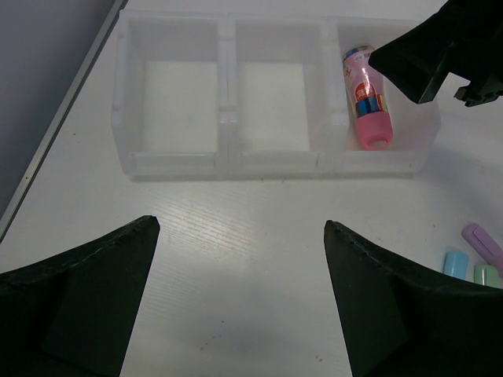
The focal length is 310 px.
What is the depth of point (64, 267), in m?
0.084
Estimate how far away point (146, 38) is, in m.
0.372
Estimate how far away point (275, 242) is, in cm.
37.6
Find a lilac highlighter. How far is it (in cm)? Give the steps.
Location: (474, 233)
Opposite edges: (480, 254), (494, 241)
Size in the image = √((494 − 480)² + (254 − 241)²) = 19 px
True size ≈ 2.3 cm
Distance from the camera = focal length × true size ÷ size in the image = 310 × 2.3 ÷ 19 = 37.5 cm
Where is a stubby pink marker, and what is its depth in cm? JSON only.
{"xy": [364, 80], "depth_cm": 39.0}
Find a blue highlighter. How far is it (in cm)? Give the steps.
Location: (457, 259)
Opposite edges: (445, 262), (467, 265)
Size in the image = √((467 − 445)² + (265 − 262)²) = 22 px
True size ≈ 2.6 cm
Distance from the camera = focal length × true size ÷ size in the image = 310 × 2.6 ÷ 22 = 36.6 cm
